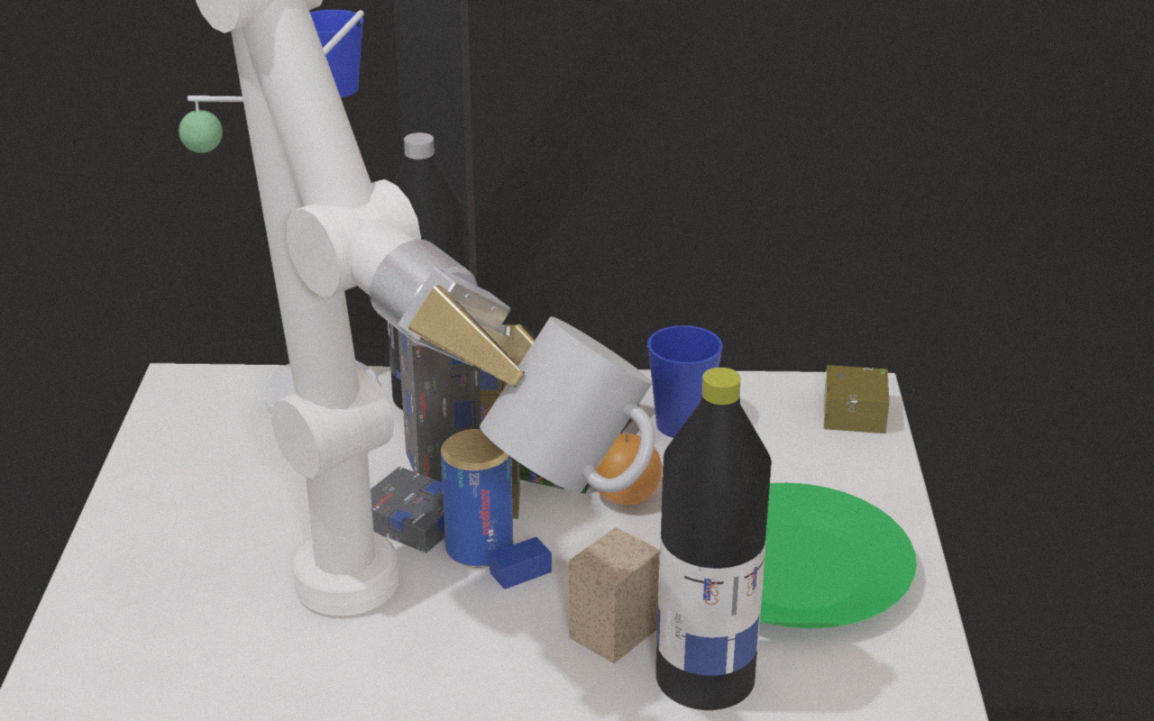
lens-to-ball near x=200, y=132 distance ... 1.67 m
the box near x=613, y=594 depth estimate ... 1.45 m
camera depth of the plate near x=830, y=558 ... 1.62 m
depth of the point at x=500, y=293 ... 3.46 m
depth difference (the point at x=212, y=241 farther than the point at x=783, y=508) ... 1.98 m
